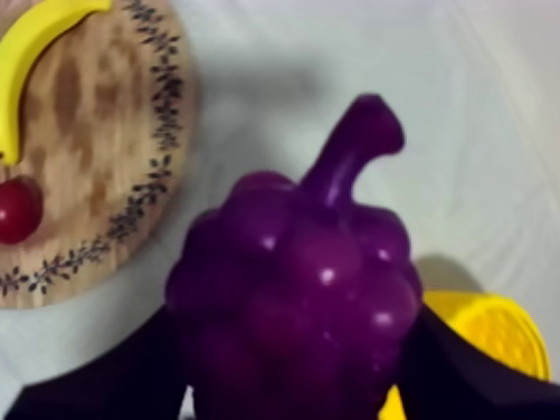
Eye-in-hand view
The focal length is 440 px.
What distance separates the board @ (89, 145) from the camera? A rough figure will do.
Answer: 31 cm
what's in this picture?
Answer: a gripper is holding a shiny purple toy bunch of grapes above a pale cloth, with a round wooden board holding a yellow banana and a small red fruit on the left and a yellow object at the lower right.
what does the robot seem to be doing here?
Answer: it seems to be picking up or moving a toy bunch of grapes.
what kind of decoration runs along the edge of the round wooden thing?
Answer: it has a dark leafy vine pattern around its edge.
